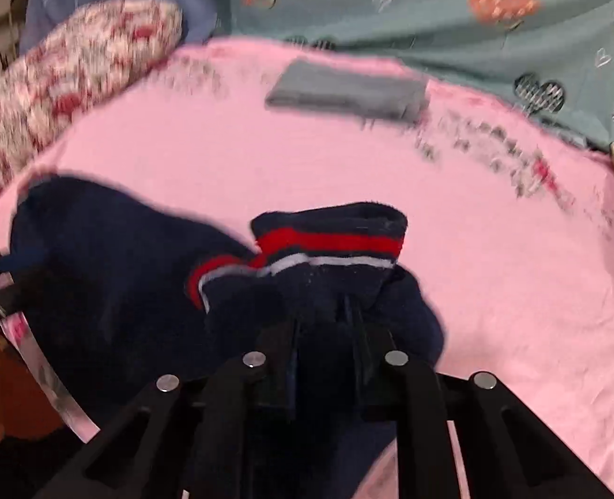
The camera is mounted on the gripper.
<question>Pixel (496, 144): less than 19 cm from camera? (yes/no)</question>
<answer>no</answer>
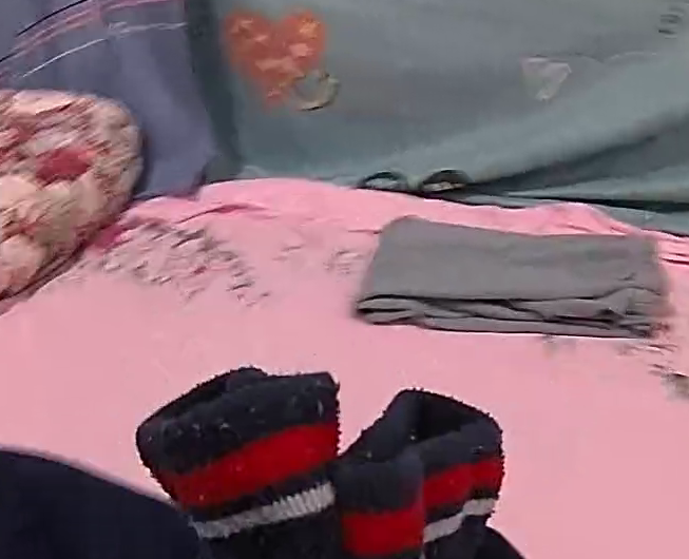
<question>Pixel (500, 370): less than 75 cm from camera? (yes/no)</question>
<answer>yes</answer>
